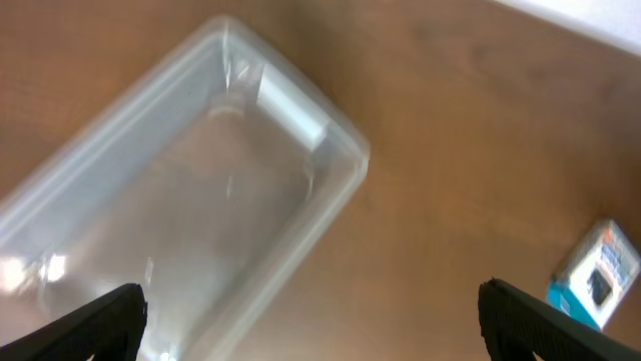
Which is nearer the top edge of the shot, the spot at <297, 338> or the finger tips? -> The finger tips are closer to the top edge than the spot at <297, 338>.
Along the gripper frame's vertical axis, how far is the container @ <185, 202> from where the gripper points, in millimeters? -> Move 99 millimeters down.
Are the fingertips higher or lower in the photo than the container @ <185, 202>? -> The fingertips are lower in the photo.
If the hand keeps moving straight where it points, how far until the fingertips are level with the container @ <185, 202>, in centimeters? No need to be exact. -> 23 centimeters or so.
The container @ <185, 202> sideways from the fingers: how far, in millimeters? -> I'd say 145 millimeters left.
